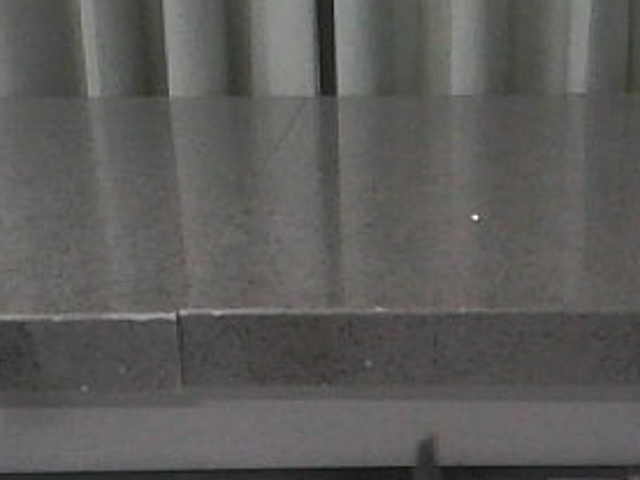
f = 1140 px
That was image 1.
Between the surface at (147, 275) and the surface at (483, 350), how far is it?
7.2 inches
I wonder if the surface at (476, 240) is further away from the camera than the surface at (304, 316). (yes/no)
yes
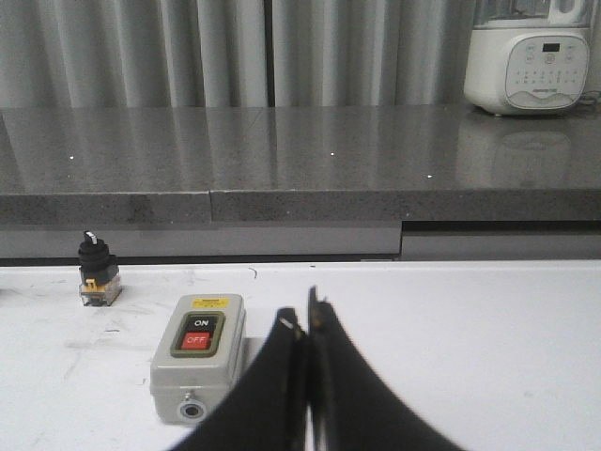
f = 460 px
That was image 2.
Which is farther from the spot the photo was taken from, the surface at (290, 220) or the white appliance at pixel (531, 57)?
the white appliance at pixel (531, 57)
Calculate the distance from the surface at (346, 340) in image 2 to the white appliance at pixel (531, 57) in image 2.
35.3 inches
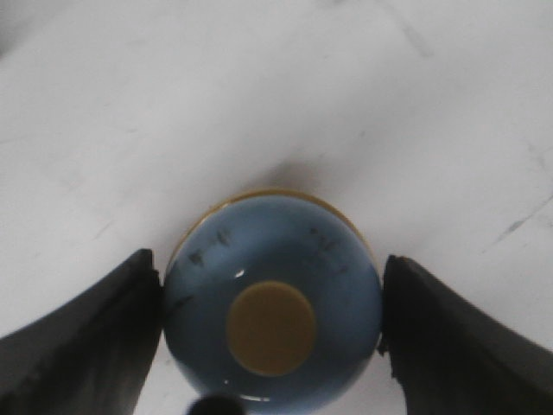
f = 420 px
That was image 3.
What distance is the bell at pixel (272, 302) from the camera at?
3.7 inches
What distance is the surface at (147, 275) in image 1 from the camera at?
23.6 inches
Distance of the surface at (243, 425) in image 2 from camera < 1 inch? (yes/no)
no
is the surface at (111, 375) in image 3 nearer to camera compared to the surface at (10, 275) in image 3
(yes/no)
yes
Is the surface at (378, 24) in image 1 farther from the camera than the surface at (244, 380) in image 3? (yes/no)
yes
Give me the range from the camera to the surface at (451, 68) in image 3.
7.0 inches
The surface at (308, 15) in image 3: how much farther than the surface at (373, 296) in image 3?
2.8 inches
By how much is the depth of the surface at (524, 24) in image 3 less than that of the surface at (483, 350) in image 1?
14.0 inches
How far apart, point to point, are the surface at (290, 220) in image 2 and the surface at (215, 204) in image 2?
3.5 inches
